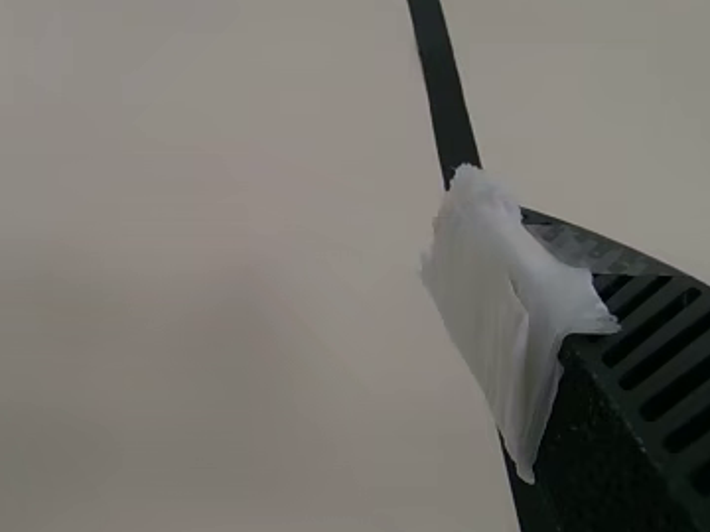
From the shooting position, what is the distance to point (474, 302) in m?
0.108

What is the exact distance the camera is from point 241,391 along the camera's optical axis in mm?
300

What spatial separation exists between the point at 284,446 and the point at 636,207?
0.676 feet

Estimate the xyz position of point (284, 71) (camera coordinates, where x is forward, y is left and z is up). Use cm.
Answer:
(41.0, 3.8, 10.4)

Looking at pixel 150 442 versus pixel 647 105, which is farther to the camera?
pixel 647 105

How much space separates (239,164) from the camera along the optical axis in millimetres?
368

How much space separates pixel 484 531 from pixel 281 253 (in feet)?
0.451

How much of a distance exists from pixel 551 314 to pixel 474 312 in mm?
18

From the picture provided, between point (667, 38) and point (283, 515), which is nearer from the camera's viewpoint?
point (283, 515)

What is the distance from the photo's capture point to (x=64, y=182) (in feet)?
1.141

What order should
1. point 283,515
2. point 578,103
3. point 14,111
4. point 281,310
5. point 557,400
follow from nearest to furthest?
point 557,400 → point 283,515 → point 281,310 → point 14,111 → point 578,103

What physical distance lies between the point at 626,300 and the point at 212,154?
30.0 cm

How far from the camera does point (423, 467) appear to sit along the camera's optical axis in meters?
0.292

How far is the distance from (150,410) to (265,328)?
0.057 metres

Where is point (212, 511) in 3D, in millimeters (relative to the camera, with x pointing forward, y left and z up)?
(272, 50, -86)

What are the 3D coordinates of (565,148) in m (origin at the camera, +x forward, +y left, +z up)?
(0.401, -0.104, 0.059)

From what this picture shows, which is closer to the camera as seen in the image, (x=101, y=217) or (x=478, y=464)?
(x=478, y=464)

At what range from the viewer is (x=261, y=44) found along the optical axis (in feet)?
1.386

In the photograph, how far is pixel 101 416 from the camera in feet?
0.935

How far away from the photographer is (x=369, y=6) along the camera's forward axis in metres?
0.453

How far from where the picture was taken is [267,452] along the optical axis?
28.7 centimetres

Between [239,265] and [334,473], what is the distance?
0.099 metres

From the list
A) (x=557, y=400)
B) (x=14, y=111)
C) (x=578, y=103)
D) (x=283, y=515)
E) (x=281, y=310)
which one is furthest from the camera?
(x=578, y=103)
